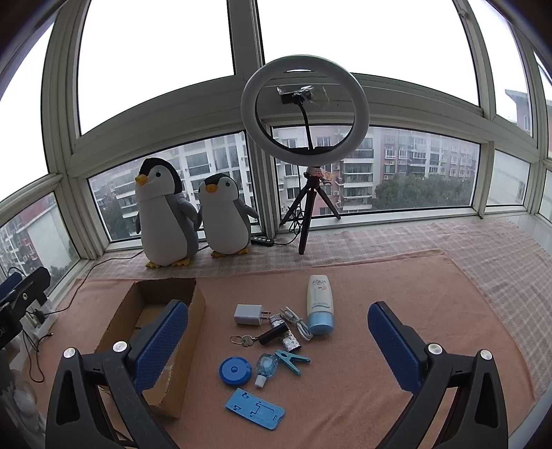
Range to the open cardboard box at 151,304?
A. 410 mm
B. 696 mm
A. 410 mm

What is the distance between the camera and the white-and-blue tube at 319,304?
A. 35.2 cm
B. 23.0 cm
A. 35.2 cm

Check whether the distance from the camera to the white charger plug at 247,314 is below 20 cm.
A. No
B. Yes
A. No

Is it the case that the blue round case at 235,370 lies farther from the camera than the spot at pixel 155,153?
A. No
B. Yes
A. No

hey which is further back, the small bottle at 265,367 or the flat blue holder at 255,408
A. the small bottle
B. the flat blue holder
A. the small bottle

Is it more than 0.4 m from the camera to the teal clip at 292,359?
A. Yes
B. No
B. No

